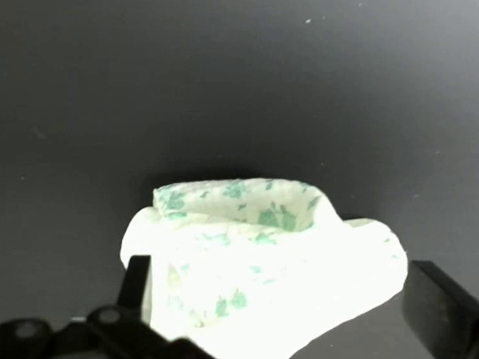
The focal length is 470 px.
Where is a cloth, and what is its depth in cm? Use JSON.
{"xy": [270, 271], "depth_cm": 25.4}
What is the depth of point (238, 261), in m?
0.257
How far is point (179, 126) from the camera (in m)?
0.308
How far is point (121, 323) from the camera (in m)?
0.112
